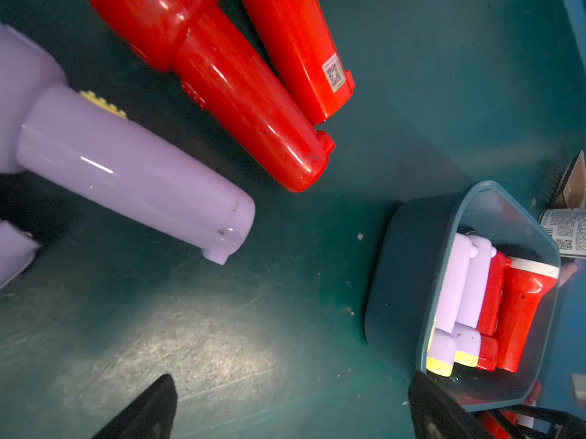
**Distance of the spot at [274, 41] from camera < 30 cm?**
yes

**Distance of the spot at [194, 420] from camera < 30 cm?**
yes

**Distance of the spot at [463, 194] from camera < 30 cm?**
yes

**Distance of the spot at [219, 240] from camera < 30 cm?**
yes

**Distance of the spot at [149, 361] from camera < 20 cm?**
yes

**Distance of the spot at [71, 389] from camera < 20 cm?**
yes

